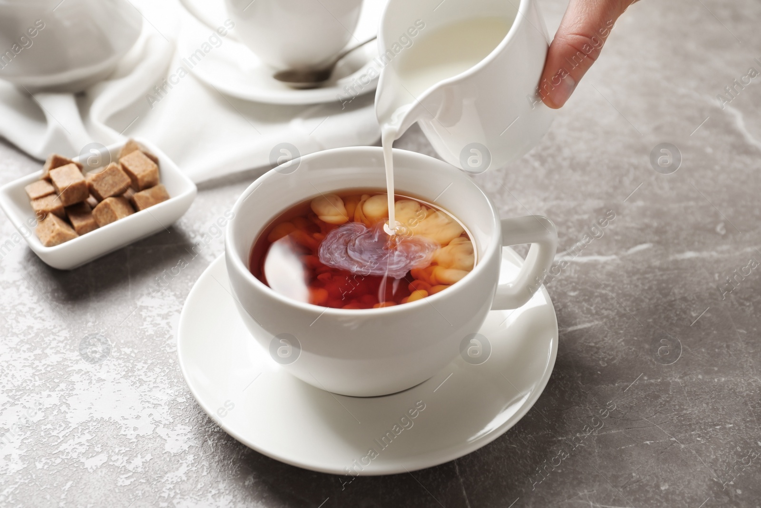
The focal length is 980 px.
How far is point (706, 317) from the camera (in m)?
0.437
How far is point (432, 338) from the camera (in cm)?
34.8
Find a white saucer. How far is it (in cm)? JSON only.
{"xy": [360, 419], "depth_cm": 36.4}
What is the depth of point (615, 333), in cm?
42.9
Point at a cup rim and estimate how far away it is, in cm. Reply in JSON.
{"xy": [355, 313], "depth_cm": 33.6}
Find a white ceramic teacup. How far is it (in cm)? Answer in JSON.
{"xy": [394, 327], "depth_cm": 34.0}
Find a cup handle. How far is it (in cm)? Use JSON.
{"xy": [533, 259], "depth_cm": 39.2}
